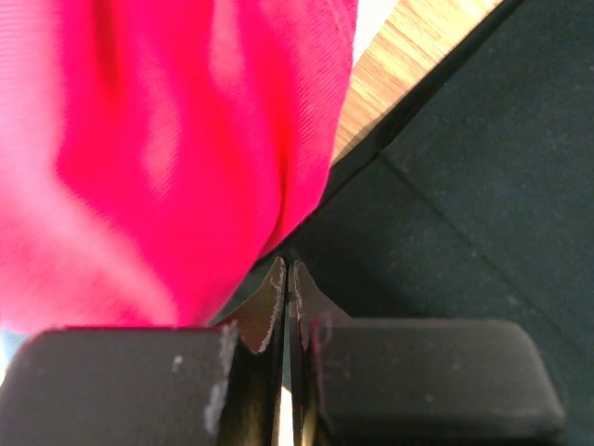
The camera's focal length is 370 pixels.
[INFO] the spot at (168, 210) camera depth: 7.3 cm
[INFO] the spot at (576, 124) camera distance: 17.7 cm
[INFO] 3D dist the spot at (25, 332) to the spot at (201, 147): 5.3 cm
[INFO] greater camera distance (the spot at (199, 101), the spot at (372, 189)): the spot at (372, 189)
